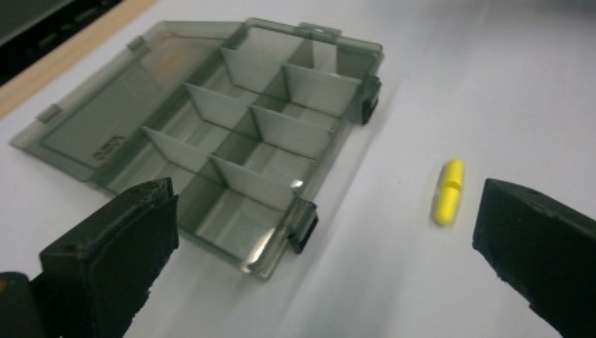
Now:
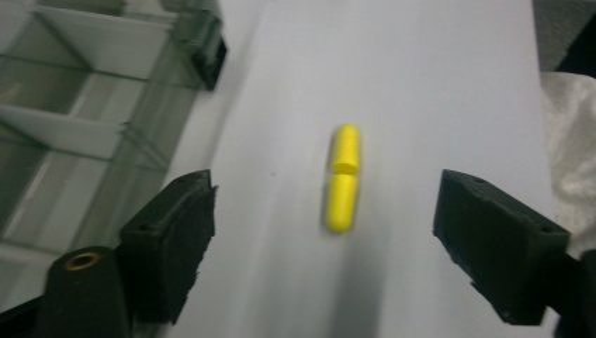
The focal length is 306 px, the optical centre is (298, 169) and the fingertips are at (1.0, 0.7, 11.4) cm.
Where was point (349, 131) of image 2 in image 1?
[457, 163]
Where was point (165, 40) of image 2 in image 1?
[354, 90]
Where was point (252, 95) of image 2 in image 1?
[389, 132]
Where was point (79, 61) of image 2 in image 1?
[287, 96]
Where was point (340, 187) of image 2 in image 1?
[448, 195]
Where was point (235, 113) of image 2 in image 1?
[377, 142]
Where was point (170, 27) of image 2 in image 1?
[360, 84]
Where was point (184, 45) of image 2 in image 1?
[362, 94]
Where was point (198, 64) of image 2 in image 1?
[366, 106]
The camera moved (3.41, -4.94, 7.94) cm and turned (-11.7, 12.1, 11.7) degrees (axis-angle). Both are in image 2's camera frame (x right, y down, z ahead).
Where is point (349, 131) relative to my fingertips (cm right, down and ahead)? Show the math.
Same point in image 1: (457, 163)
Lens distortion: small
Without the rotation = (457, 163) rotated by (11.7, -12.1, -11.7) degrees = (376, 78)
Shift in y = 78 - 131 = -53 px
Pixels from centre = 78 - 169 = -91 px
Depth = (focal length × move down - pixels from centre × move ahead) / shift = (306 × (-4.94) - (-91) × 7.94) / (-53) = (-1511.64 - (-722.54)) / (-53) = -789.1 / (-53) = 14.9 cm
Right of the camera = (x - centre x) × depth / focal length = (349 - 298) × 14.9 / 306 = 2.5 cm
Down from the camera = (y - centre y) × depth / focal length = (131 - 169) × 14.9 / 306 = -1.9 cm
From the fingertips = (right, down, depth) - fingertips = (2.5, -1.9, 14.9) - (1.0, 0.7, 11.4) = (1.5, -2.6, 3.5) cm
Is that point where the fingertips would close? no
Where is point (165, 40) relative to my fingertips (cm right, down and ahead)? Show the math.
Same point in image 1: (354, 90)
Lens distortion: small
Without the rotation = (354, 90) rotated by (11.7, -12.1, -11.7) degrees = (266, 16)
Shift in x = 266 - 165 = 101 px
Pixels from centre = 266 - 298 = -32 px
Depth = (focal length × move right - pixels from centre × move ahead) / shift = (306 × 3.41 - (-32) × 7.94) / 101 = (1043.46 - (-254.08)) / 101 = 1297.54 / 101 = 12.8 cm
Right of the camera = (x - centre x) × depth / focal length = (165 - 298) × 12.8 / 306 = -5.6 cm
Down from the camera = (y - centre y) × depth / focal length = (40 - 169) × 12.8 / 306 = -5.4 cm
From the fingertips = (right, down, depth) - fingertips = (-5.6, -5.4, 12.8) - (1.0, 0.7, 11.4) = (-6.6, -6.1, 1.4) cm
Is that point where the fingertips would close? no
